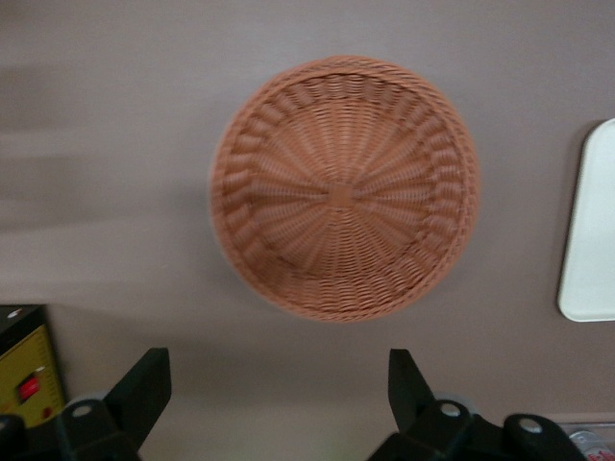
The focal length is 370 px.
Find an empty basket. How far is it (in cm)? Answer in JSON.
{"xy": [345, 186], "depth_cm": 45.0}
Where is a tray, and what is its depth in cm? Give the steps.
Location: (592, 230)
Endpoints: (585, 138), (585, 322)
Size in the image = 322 - 138 = 184 px
True size ≈ 24.7 cm
Distance = focal length × true size / size in the image = 370 × 24.7 / 184 = 49.7 cm
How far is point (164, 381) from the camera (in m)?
0.146
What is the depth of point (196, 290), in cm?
49.7
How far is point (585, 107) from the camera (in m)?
0.432
